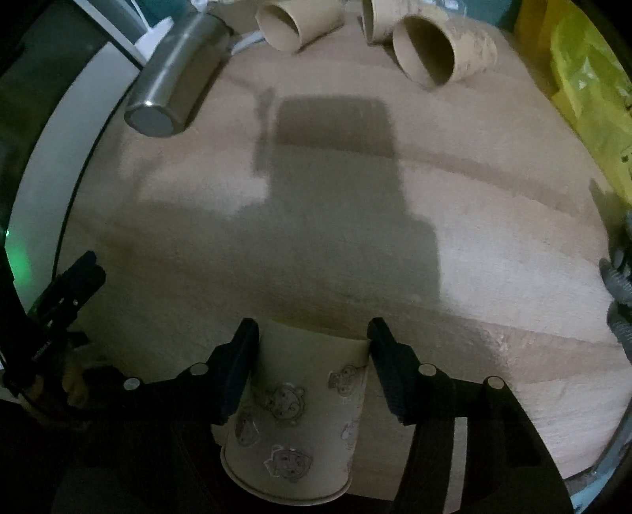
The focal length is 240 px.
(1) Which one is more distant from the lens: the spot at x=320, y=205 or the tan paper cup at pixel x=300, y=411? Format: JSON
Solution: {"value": "spot at x=320, y=205"}
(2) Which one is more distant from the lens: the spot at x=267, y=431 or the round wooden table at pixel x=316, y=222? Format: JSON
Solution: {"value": "round wooden table at pixel x=316, y=222"}
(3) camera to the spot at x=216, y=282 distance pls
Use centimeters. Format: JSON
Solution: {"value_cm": 18.6}
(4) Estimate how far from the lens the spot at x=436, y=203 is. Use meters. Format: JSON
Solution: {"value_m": 0.147}
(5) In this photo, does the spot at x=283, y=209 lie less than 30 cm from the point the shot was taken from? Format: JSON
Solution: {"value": true}
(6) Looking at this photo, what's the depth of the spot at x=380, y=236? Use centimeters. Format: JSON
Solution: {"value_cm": 16.2}
